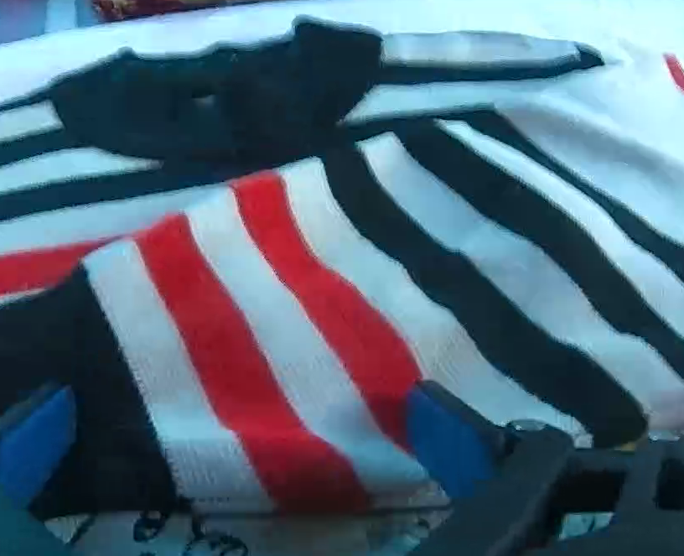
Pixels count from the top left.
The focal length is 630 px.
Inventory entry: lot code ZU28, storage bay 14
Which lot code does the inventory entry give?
The lot code is ZU28.
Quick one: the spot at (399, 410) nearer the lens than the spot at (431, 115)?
Yes.
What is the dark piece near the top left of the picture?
A black garment collar
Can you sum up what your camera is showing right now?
A striped knit garment in white, black and red lies spread out in front of a dark gripper with blue finger pads.
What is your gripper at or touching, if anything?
Striped knit fabric
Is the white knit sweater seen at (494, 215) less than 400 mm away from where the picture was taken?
Yes.
